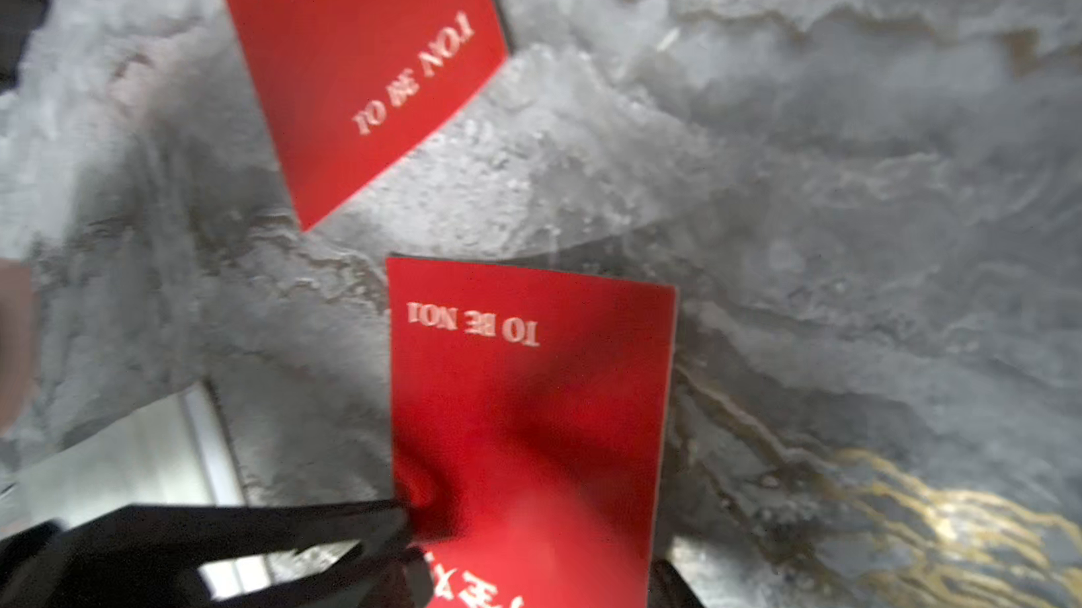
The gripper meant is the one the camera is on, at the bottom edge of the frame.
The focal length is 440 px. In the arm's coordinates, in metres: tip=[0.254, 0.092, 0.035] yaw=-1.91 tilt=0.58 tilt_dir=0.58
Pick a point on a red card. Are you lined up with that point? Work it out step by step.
Red card: pixel (370, 34)
Where the gripper would land: (577, 532)
Error right in the image: about -0.065 m
Error up in the image: about 0.129 m
Image right, in the arm's axes = (cos(yaw), sin(yaw)) = (cos(-1.91), sin(-1.91)) = (-0.333, -0.943)
Image up, in the arm's axes = (-sin(yaw), cos(yaw)) = (0.943, -0.333)
Move = error right * image right + error up * image up = -0.065 * (-0.333, -0.943) + 0.129 * (0.943, -0.333) = (0.143, 0.018) m
Target = tip + move = (0.254, 0.092) + (0.143, 0.018) = (0.397, 0.110) m
Length of the move = sqrt(0.143^2 + 0.018^2) = 0.144 m
Lined up (within 0.02 m)? 0.144 >= 0.02, so no
